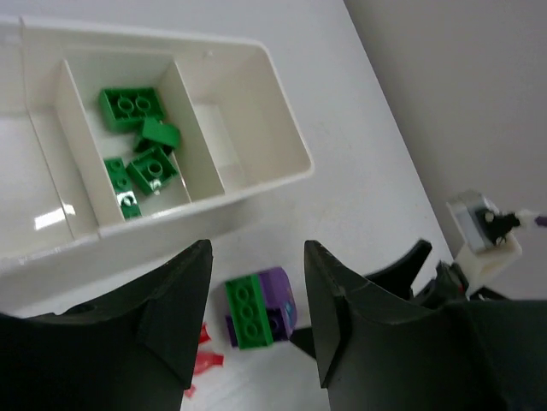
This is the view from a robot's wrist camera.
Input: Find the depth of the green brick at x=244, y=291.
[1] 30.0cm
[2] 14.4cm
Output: 1
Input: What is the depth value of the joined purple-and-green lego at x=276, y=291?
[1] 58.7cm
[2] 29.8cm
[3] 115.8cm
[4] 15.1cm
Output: 2
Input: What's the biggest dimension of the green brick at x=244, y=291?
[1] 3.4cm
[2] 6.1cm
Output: 2
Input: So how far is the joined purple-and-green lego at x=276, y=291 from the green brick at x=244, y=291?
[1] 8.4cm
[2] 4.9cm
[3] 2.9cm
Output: 3
